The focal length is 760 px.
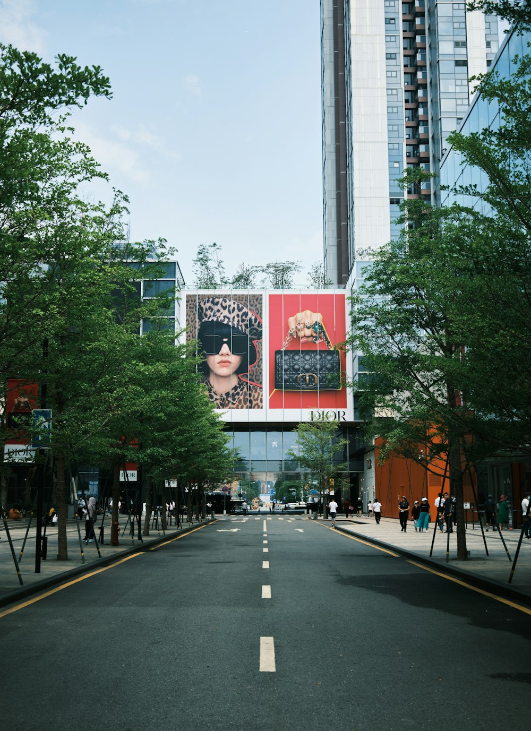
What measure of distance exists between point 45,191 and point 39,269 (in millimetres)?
1451

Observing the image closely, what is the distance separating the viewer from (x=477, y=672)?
7.43m

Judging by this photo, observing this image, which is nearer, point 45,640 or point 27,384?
point 45,640

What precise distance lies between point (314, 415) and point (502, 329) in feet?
208

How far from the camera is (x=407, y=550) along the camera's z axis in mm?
23859

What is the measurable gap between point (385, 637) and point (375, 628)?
675 mm

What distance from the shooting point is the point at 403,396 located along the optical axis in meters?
26.8

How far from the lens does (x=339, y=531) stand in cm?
4069

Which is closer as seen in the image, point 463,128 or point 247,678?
point 247,678

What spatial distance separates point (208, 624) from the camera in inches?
401

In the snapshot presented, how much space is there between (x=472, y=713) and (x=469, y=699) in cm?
41

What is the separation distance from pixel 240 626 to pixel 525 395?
647cm

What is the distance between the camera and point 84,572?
17.7 meters

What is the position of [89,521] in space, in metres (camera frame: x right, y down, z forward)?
(-6.46, 5.73, 27.83)

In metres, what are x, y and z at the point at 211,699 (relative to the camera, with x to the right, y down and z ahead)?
(-0.46, 2.81, 6.39)

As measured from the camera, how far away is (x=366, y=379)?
24.7 meters

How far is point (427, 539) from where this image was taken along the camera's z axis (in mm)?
31266

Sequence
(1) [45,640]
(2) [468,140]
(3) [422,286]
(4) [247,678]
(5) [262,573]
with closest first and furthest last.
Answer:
(4) [247,678], (1) [45,640], (2) [468,140], (5) [262,573], (3) [422,286]

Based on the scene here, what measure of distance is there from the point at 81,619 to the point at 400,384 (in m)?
12.5

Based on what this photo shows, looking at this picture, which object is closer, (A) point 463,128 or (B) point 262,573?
(B) point 262,573

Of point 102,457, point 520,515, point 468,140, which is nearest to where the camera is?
point 468,140

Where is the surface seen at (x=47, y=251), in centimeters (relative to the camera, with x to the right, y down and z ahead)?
(-363, -189, 1263)

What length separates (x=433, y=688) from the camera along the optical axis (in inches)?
268
